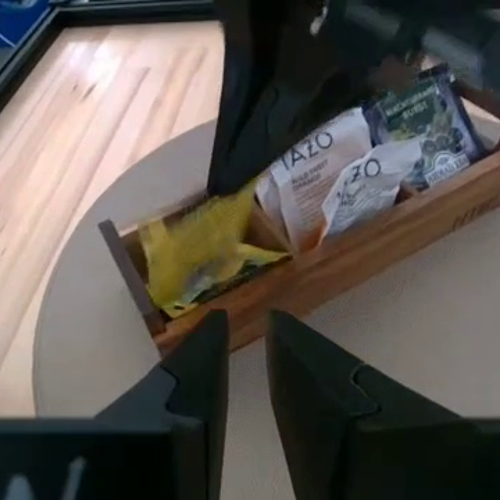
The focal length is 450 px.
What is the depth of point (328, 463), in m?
0.067
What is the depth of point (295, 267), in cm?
22.6
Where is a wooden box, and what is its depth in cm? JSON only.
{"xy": [322, 271], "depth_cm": 23.7}
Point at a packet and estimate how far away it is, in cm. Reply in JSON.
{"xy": [363, 193], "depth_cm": 22.6}
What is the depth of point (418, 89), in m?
0.269
